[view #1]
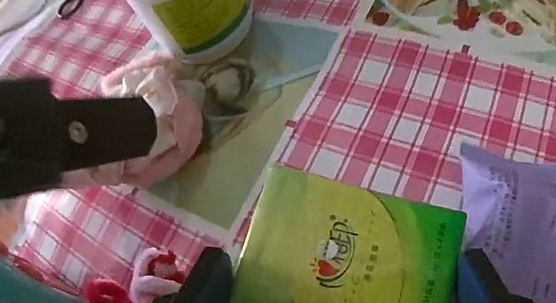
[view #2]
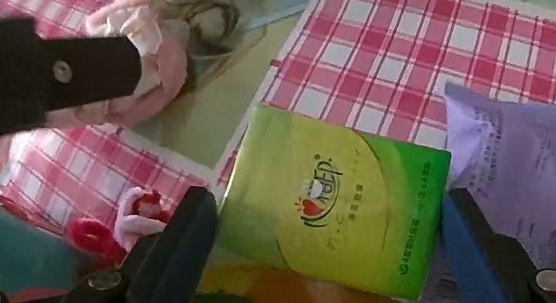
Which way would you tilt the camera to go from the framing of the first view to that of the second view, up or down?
down
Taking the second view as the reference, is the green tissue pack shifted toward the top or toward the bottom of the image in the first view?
toward the bottom
